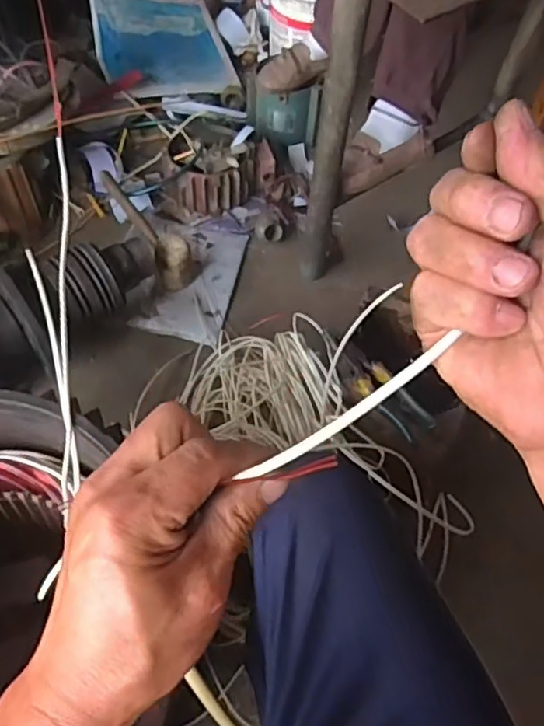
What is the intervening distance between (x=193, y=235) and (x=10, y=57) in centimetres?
47.1

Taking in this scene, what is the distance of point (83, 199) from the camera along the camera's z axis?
52.28 inches

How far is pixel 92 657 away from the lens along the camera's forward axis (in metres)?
0.237

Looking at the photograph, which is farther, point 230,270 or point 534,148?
point 230,270

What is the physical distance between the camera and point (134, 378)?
1.094m

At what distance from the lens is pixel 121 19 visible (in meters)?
1.439

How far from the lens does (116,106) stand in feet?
4.593

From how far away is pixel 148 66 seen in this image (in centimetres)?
149.2

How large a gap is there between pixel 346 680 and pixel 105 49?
1.464m

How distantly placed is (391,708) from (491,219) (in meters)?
0.376

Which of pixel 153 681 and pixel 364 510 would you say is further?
pixel 364 510

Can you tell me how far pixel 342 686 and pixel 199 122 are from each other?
4.037 ft

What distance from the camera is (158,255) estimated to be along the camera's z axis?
1.155 meters

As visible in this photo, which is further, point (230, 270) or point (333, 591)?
point (230, 270)

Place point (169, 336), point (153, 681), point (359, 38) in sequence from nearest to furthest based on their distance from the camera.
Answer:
point (153, 681) < point (359, 38) < point (169, 336)

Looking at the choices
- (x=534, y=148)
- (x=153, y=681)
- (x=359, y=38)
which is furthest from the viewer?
(x=359, y=38)

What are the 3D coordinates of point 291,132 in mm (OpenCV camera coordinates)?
(45, -544, 1434)

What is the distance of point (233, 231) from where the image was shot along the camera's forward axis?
4.279ft

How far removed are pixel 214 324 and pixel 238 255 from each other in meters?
0.186

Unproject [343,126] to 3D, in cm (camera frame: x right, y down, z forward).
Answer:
(11.0, -36.6, 93.8)

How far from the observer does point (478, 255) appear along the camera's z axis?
0.219 meters

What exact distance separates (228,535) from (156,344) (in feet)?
2.972

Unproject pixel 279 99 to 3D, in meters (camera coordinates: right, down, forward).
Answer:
(0.017, -0.604, 1.389)
